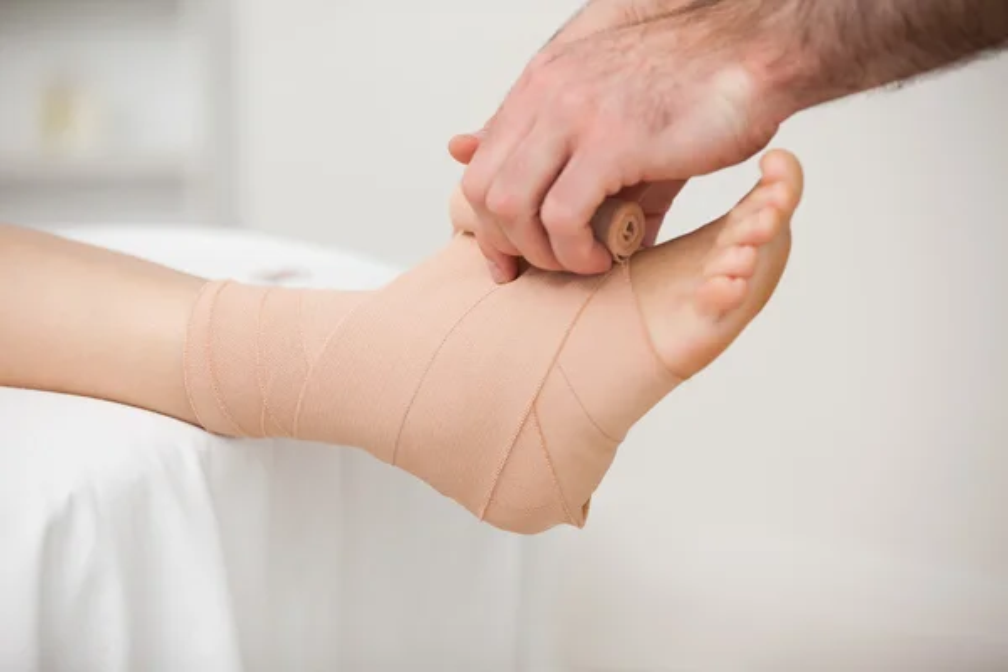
Q: Estimate how far from the lens the bandage wrapped around ankle is.
[A] 29.4 inches [B] 56.5 inches [C] 108.7 inches
A: [A] 29.4 inches
Q: In this image, is the bandage wrapped around ankle narrower than 3 inches?
[A] No [B] Yes
A: [A] No
